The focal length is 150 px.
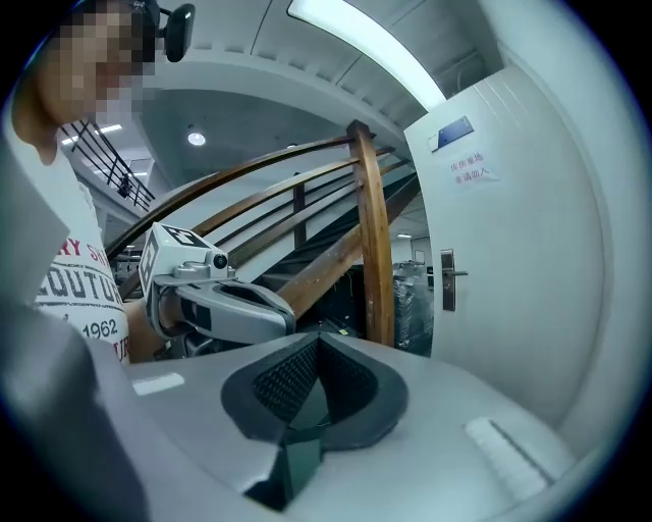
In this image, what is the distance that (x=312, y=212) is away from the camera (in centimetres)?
87.7

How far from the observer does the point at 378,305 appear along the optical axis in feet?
3.429

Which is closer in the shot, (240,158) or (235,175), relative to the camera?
(235,175)

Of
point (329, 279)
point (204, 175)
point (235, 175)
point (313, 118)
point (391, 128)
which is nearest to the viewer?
point (235, 175)

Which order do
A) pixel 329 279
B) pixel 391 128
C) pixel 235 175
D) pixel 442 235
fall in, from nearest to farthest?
pixel 235 175, pixel 442 235, pixel 329 279, pixel 391 128

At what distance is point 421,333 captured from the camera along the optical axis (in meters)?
1.497

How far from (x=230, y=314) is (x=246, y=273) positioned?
2.207 meters

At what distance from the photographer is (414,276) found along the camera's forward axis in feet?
4.805

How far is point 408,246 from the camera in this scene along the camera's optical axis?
3970mm

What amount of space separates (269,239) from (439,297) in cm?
100.9

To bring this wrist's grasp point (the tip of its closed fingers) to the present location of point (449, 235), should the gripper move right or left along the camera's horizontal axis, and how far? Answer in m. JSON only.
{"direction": "right", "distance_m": 0.700}

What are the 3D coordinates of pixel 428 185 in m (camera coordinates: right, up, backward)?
(0.636, 0.459, -0.789)

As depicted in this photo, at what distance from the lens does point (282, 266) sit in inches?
76.39

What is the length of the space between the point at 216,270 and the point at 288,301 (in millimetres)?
764

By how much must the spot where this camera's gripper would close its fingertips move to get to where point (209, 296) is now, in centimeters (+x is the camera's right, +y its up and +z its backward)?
(-8.1, 2.5, 0.6)

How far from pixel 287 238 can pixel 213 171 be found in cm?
156.2

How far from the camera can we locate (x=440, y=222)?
0.757 m

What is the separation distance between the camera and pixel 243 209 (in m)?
0.619

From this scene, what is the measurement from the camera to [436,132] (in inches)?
25.81

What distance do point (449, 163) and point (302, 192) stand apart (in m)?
2.145

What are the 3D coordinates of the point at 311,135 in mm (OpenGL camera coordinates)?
(-188, 1748, -1815)

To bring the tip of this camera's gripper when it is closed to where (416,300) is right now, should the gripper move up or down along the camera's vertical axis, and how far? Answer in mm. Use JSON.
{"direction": "down", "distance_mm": 374}

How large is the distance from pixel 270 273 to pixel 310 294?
4.162ft

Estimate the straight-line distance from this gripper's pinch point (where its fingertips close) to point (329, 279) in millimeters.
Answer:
915

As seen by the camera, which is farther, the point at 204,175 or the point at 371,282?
the point at 204,175

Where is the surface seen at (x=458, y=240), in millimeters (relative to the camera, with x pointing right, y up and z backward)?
(719, 106, -671)
